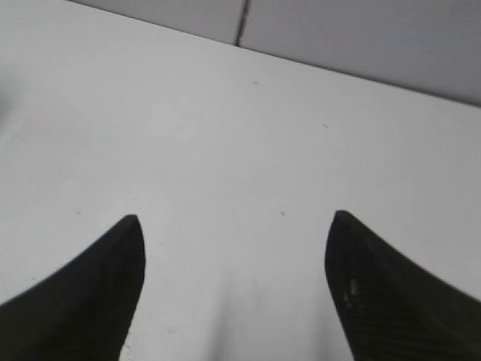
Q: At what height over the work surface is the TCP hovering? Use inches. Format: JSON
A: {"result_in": 5.6}
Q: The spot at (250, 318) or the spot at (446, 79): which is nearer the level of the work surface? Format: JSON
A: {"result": "spot at (250, 318)"}
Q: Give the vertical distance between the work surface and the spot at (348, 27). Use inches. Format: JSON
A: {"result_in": 2.0}
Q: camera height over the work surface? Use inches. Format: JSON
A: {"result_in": 10.3}
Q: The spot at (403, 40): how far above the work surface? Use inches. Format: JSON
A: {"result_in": 2.1}
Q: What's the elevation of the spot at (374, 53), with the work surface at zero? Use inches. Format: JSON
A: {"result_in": 1.3}
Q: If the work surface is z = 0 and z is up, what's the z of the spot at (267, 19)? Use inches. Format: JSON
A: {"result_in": 1.4}
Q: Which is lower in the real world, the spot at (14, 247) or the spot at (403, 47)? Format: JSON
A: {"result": "spot at (14, 247)"}
